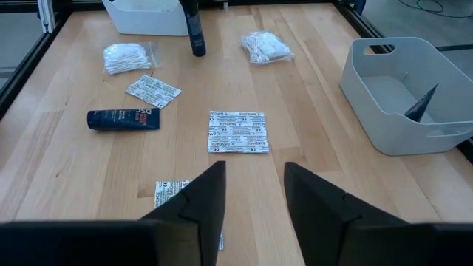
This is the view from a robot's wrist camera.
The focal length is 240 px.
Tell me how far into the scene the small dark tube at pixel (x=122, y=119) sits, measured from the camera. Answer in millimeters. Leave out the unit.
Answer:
366
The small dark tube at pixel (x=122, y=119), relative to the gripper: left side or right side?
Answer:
left
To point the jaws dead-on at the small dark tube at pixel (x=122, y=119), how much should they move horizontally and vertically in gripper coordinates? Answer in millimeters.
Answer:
left by 183, down by 54
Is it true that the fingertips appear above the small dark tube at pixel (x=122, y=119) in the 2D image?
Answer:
no
